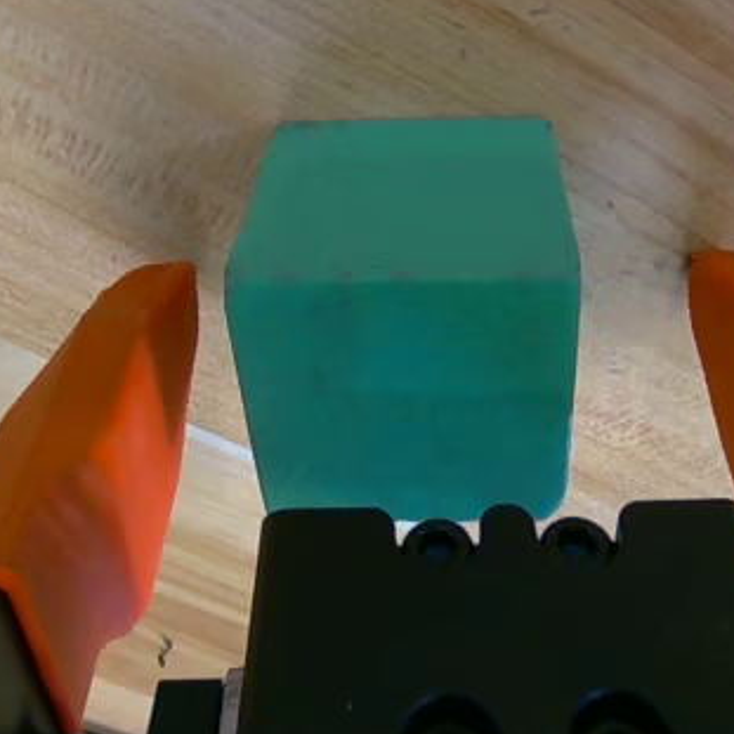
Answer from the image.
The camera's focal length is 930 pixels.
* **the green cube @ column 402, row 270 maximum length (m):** 0.054
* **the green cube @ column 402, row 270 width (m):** 0.038
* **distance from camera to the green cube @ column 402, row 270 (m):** 0.100
